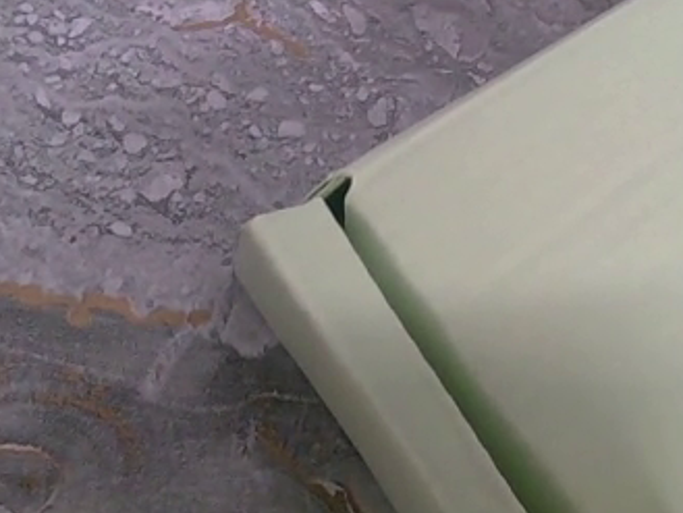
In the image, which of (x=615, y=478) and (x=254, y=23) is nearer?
(x=615, y=478)

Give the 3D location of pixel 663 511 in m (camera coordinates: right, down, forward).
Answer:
(0.039, 0.031, 0.095)

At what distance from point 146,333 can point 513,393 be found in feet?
0.18

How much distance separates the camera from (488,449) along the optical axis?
0.09m

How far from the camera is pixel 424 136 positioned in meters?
0.10

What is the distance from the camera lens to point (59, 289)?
0.383 ft

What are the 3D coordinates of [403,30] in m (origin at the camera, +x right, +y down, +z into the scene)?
(0.011, -0.040, 0.144)

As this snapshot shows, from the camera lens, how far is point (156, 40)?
13.0cm

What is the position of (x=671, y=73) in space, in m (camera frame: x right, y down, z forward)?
(0.046, -0.025, 0.111)

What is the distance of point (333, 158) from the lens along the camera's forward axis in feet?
0.44

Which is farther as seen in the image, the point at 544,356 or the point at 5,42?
the point at 5,42

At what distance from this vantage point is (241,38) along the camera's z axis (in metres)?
0.13

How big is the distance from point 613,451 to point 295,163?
0.07m

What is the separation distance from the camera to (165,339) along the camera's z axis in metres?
0.12

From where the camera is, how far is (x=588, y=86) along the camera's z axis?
0.11m

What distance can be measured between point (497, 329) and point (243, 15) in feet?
0.23

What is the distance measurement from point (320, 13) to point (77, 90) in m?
0.04

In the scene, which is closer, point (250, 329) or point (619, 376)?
point (619, 376)

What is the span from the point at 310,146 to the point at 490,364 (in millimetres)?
55

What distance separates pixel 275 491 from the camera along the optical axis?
0.12m
